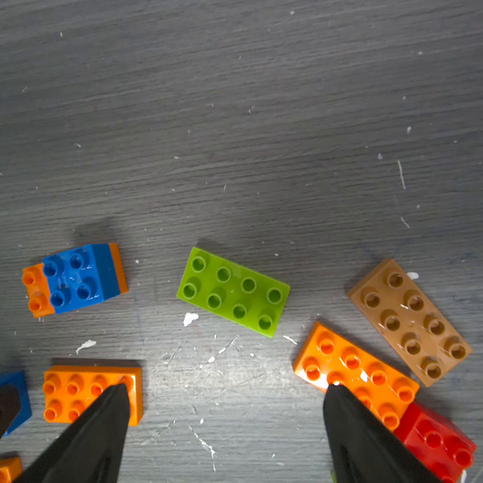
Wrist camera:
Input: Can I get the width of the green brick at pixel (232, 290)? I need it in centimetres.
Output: I'd estimate 3.1 centimetres.
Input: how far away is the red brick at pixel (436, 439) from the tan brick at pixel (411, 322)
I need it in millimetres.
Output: I'd say 55 millimetres.
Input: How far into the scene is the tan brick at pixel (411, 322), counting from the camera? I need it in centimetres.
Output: It's 15.0 centimetres away.
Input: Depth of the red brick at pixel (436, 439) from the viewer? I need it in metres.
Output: About 0.140 metres from the camera.
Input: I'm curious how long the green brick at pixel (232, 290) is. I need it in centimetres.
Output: Maybe 6.2 centimetres.
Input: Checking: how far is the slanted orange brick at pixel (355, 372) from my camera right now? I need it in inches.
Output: Somewhere near 6.1 inches.
